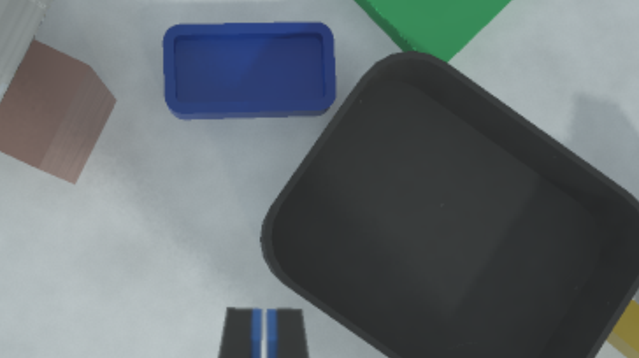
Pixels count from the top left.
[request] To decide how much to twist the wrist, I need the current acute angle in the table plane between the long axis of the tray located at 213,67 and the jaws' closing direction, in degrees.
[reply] 3 degrees
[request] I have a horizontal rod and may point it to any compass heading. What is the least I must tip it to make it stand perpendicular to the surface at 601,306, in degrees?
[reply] 0 degrees
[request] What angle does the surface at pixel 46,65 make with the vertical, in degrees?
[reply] 90 degrees
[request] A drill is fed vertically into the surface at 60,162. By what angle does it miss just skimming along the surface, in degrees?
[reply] 0 degrees
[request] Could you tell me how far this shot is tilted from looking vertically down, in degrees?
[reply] 12 degrees
